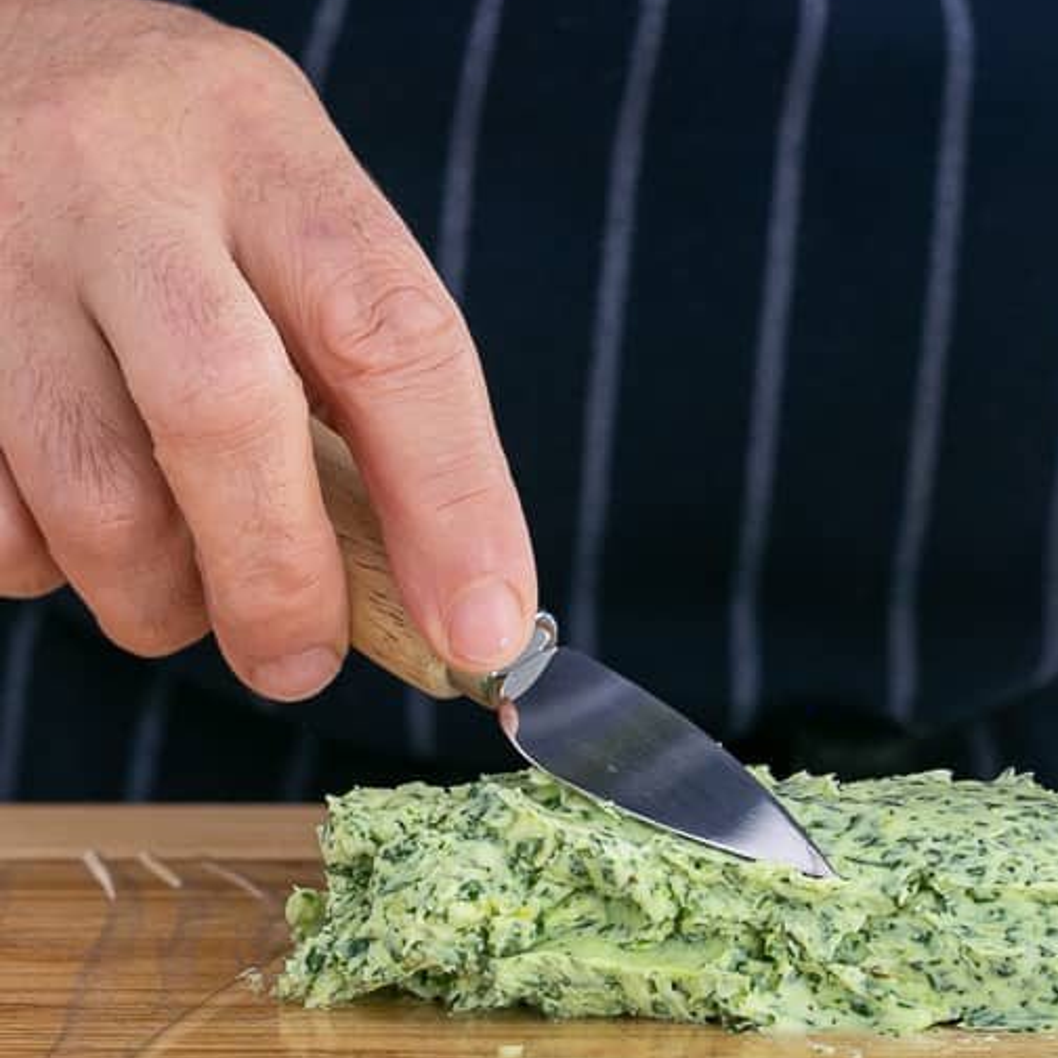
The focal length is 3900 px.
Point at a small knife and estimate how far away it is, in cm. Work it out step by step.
Location: (563, 704)
Opposite edges: (315, 469), (823, 876)
Size in the image = √((823 - 315)² + (876 - 469)²) = 651 px
Physical size ≈ 10.0 cm
Distance = focal length × physical size / size in the image = 3900 × 10.0 / 651 = 59.9 cm
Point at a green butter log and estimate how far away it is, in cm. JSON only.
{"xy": [884, 916], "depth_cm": 58.5}
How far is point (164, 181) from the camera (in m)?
0.577
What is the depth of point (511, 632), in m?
0.581
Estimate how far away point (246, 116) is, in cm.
58.3
